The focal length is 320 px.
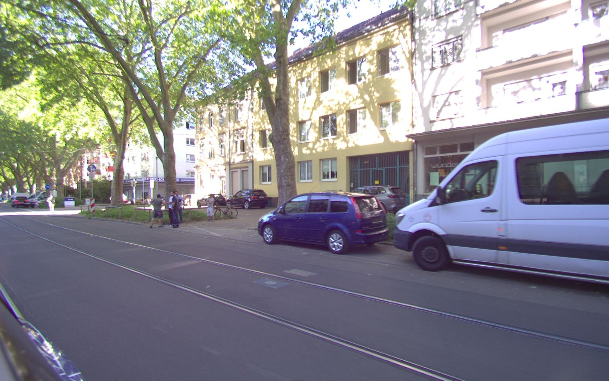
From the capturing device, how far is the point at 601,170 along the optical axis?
455cm

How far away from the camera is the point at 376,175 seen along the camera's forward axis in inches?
1055

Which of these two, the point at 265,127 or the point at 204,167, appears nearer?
the point at 265,127

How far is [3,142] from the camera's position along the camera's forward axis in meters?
43.3

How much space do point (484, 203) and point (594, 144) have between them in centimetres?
167

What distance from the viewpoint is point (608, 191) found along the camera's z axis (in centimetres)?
444

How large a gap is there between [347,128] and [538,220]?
64.5ft

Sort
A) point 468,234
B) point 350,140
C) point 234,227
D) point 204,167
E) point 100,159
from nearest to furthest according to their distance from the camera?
point 468,234 → point 234,227 → point 350,140 → point 204,167 → point 100,159

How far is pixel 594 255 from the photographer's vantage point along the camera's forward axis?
4.61m

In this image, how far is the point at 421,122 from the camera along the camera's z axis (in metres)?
20.0

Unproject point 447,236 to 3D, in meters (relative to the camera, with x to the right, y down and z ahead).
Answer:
(2.95, 0.91, 6.30)

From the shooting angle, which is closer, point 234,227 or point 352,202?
point 352,202

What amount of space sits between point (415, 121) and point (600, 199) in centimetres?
1666

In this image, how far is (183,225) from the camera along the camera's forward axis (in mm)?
16571

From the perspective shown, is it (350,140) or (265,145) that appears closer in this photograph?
(350,140)

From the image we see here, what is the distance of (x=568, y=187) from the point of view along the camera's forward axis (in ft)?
15.8

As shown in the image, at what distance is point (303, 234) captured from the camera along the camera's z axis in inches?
348

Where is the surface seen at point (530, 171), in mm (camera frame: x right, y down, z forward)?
(3786, -290, 5199)

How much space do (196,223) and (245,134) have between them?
58.0 ft

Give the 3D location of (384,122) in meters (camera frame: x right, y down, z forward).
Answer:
(5.92, -4.54, 22.13)

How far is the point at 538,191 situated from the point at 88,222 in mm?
22084

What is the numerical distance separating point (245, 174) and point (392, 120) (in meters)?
17.1

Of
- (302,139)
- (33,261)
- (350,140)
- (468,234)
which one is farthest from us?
(302,139)
